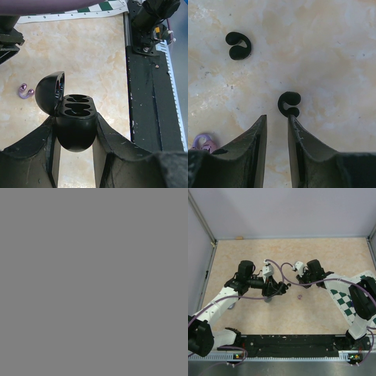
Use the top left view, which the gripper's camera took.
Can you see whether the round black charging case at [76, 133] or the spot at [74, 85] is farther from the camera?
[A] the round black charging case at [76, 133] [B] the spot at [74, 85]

B

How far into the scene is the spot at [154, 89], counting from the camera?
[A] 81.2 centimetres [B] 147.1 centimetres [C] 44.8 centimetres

C

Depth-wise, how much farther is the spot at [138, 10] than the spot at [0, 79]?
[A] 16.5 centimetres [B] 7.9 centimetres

A

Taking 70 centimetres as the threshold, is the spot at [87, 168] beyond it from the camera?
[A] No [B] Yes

A

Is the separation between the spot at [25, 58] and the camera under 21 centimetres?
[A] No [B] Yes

A

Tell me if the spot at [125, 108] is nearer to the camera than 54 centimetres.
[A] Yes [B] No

A

